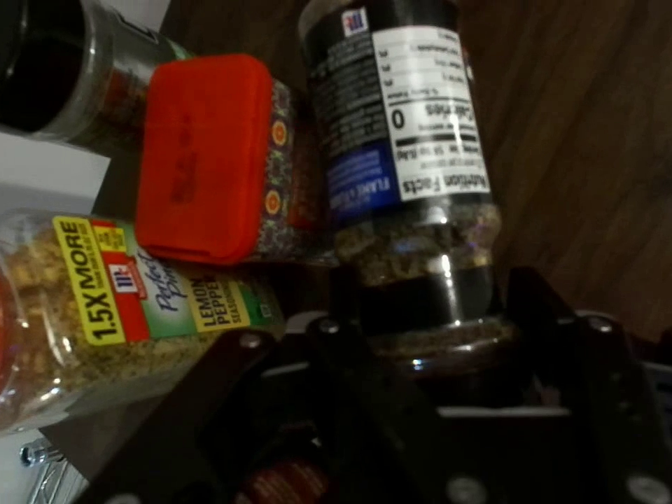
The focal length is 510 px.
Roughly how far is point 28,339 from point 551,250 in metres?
0.171

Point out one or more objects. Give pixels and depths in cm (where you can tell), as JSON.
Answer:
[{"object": "red-capped clear plastic bottle", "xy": [122, 316]}, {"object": "small red-lidded rectangular container", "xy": [203, 160], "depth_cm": 16.1}, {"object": "black-and-blue-labelled cylindrical spice jar", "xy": [409, 154], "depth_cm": 13.6}]

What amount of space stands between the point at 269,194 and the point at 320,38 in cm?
4.9

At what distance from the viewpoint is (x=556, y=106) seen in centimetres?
19.1

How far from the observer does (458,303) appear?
13.5 cm

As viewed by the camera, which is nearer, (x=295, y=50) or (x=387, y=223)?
(x=387, y=223)

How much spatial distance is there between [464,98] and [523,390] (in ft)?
0.267

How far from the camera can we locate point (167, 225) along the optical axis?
0.166 metres

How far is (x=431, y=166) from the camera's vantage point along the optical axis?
13.6 centimetres

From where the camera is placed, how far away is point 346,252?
0.478 feet

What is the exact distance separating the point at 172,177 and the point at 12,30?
59mm

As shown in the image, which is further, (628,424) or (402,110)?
(402,110)

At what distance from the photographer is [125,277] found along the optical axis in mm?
164

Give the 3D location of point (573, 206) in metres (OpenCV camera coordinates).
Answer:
(0.087, -0.017, 0.186)

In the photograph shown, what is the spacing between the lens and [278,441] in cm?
12.0

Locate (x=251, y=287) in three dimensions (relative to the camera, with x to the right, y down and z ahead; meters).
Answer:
(-0.036, 0.015, 0.218)

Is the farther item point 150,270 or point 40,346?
point 150,270

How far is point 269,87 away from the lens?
159 millimetres
